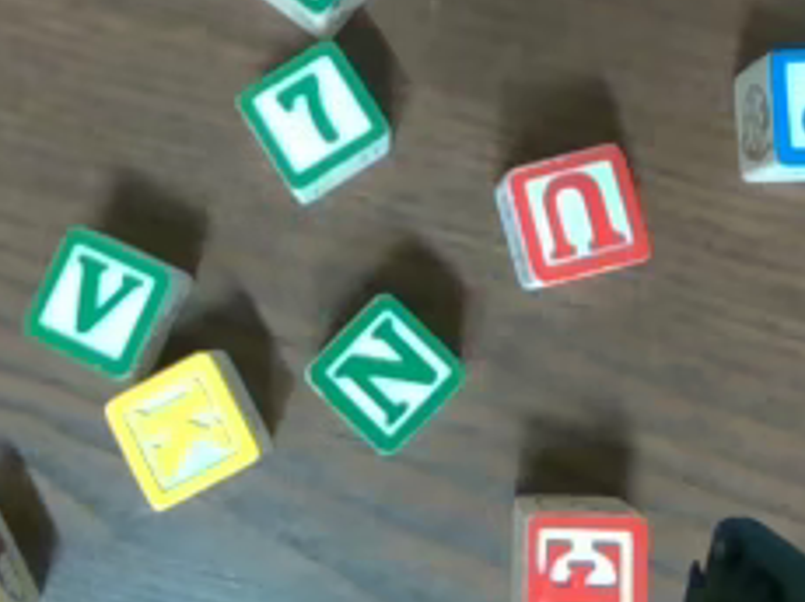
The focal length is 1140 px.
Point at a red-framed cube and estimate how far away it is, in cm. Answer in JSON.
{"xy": [572, 215], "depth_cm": 28.4}
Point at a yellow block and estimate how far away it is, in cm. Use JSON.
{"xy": [183, 421], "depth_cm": 28.2}
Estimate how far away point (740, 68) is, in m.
0.316
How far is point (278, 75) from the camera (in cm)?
29.2
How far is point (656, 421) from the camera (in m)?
0.305
